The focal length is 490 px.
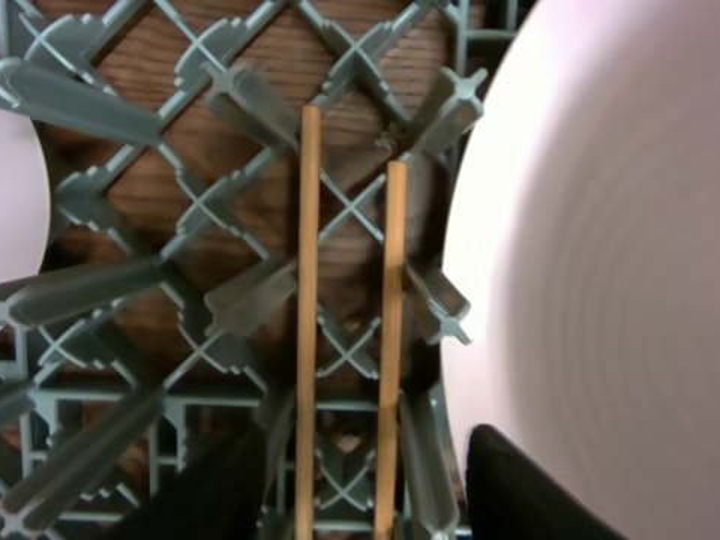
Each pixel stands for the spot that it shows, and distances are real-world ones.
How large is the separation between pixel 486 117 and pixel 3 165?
0.463 feet

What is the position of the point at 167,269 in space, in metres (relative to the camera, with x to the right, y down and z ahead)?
(-0.077, 0.000, 0.195)

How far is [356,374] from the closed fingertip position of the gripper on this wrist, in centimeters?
10.4

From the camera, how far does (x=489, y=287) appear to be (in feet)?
0.523

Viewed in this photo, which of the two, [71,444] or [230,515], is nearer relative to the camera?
[230,515]

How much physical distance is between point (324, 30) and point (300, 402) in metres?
0.138

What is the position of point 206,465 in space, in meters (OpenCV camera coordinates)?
(-0.023, 0.029, 0.073)

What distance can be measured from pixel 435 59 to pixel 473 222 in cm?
7.6

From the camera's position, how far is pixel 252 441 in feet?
0.285

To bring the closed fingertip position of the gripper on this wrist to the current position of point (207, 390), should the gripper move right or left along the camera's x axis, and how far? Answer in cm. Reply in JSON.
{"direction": "left", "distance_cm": 6.3}

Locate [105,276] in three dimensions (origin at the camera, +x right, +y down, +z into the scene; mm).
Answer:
(-80, 2, 153)

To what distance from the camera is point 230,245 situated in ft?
0.663

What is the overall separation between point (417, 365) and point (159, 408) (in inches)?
4.13

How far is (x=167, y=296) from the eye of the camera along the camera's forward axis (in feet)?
0.670

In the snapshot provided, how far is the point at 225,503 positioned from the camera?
0.070 metres

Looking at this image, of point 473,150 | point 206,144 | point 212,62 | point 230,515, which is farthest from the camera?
point 206,144

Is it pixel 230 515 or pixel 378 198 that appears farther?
pixel 378 198

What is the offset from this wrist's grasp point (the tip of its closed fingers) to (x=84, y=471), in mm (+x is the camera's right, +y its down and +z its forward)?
(-82, 26, 49)

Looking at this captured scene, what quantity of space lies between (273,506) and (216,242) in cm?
11.3

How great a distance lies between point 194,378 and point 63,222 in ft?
0.259

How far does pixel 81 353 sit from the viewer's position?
18.3cm

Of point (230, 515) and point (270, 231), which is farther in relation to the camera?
point (270, 231)

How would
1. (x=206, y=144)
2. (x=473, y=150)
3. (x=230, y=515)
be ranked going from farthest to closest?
(x=206, y=144), (x=473, y=150), (x=230, y=515)

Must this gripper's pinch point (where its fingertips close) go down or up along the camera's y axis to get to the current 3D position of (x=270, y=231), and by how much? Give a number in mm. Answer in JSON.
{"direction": "up", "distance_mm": 49}

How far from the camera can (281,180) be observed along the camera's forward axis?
198 millimetres

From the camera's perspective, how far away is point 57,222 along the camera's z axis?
181 mm

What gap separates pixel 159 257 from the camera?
192mm
